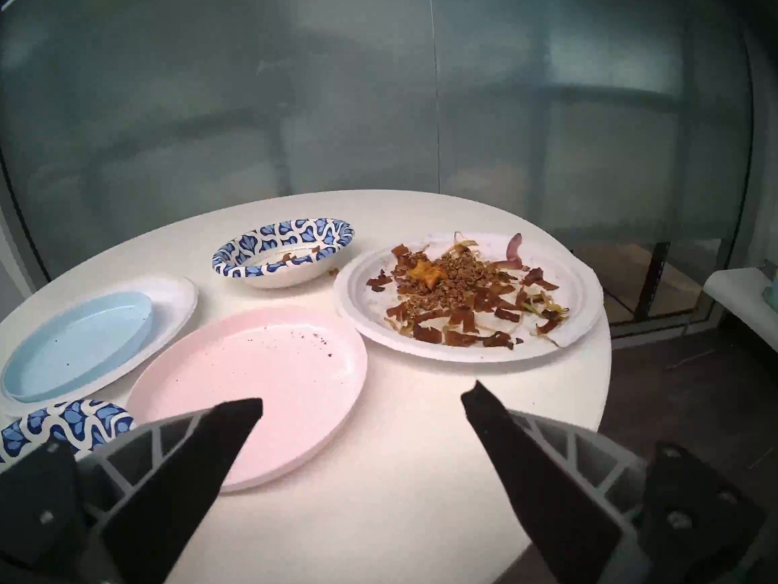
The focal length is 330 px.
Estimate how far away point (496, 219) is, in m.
0.513
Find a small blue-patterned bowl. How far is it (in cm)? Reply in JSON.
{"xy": [289, 239], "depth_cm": 48.3}
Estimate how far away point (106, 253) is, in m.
0.639
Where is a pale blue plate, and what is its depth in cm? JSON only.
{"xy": [83, 343], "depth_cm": 33.0}
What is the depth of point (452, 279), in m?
0.343
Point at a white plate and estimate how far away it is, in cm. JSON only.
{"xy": [564, 269], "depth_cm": 32.6}
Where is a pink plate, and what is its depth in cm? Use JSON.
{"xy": [298, 359], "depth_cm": 27.5}
